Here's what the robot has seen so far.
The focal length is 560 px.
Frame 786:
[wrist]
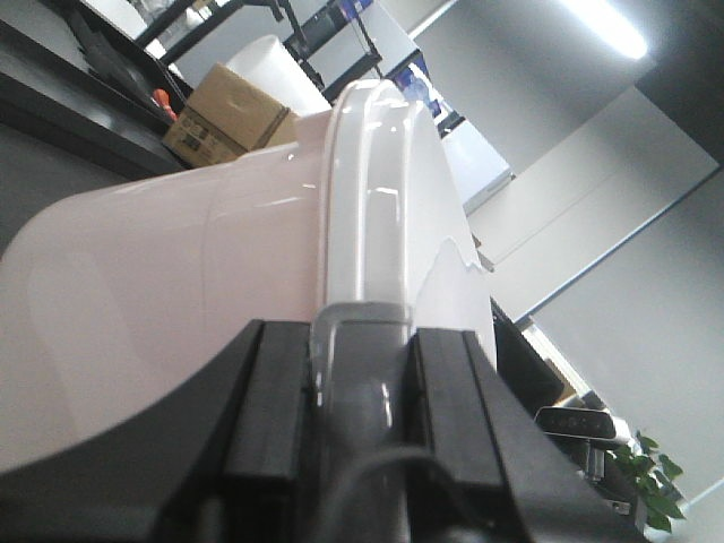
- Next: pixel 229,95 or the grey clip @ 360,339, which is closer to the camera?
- the grey clip @ 360,339
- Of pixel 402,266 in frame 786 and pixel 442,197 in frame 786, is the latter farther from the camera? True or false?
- true
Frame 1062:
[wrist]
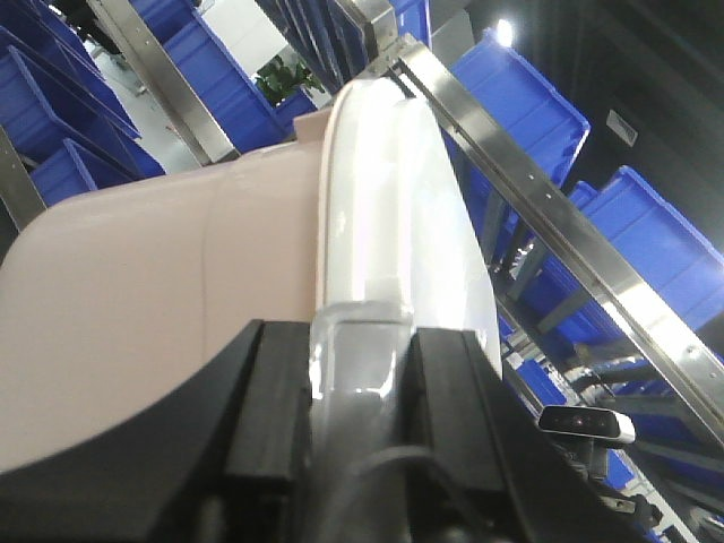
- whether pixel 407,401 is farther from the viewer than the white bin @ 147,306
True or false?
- false
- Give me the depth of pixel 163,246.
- 16.8 centimeters
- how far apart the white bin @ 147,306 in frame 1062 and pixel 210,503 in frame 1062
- 10.0 centimeters
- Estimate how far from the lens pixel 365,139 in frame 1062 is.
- 13.6 centimeters
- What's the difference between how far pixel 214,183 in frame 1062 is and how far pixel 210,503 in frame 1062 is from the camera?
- 10.5 centimeters
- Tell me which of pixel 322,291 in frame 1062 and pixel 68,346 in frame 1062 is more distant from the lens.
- pixel 68,346 in frame 1062
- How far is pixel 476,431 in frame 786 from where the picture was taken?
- 8.1 centimeters
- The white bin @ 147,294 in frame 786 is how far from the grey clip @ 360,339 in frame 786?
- 7.7 centimeters
